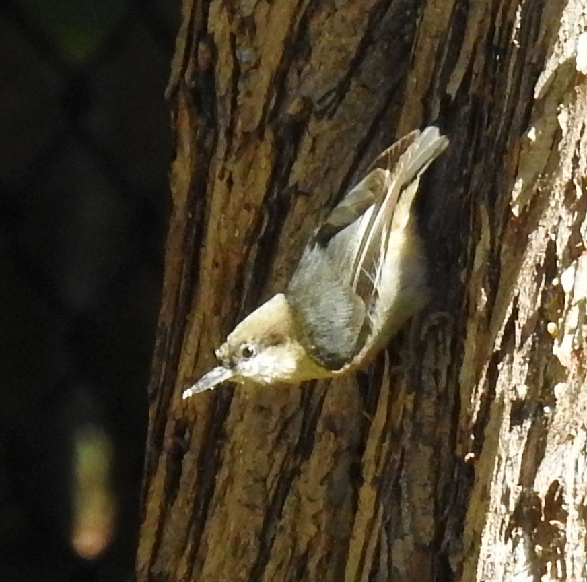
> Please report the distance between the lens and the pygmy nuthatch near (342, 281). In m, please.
It's roughly 0.392 metres from the lens.
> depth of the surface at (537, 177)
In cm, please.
The depth is 34.4 centimetres.
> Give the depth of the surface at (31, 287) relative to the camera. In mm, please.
Somewhere near 521 millimetres.
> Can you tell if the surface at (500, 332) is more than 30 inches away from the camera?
No.
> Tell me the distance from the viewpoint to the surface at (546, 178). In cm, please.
Its depth is about 34.3 centimetres.
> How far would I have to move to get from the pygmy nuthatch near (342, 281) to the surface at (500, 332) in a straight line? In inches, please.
It comes to 2.3 inches.
